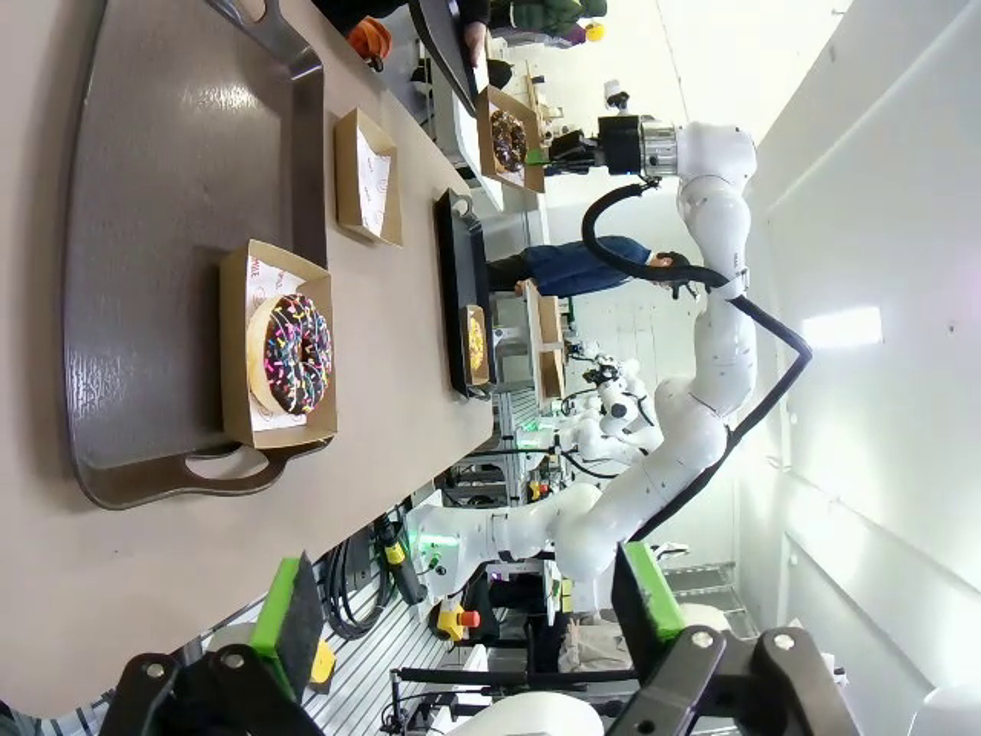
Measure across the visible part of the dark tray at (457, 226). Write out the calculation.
Physical size ≈ 39.5 cm
Edges: (456, 194), (474, 396)
Size in the image = √((474 − 456)² + (396 − 194)²) = 203 px
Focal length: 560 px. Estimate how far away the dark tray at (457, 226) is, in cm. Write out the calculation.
Distance = focal length × physical size / size in the image = 560 × 39.5 / 203 = 109.0 cm
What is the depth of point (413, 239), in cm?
84.6
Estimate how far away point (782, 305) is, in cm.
367.5
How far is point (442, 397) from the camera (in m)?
0.930
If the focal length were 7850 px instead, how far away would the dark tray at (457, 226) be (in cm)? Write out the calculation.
Distance = focal length × physical size / size in the image = 7850 × 39.5 / 203 = 1527.5 cm
